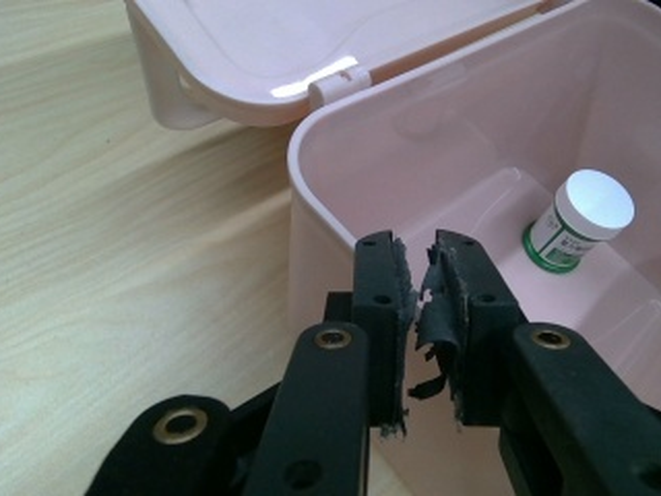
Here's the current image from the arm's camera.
1. Estimate how far from the lens the box at pixel 593,87 is. A rough figure will do. Say it as you would aloud.
Two hundred fifty-five millimetres
2. Length of the small white-capped jar at pixel 589,211? A rough figure will do. Say it as you would aloud.
Sixty-six millimetres
3. how wide would u say the small white-capped jar at pixel 589,211 is
A rough figure will do. Say it as you would aloud.
Thirty-two millimetres
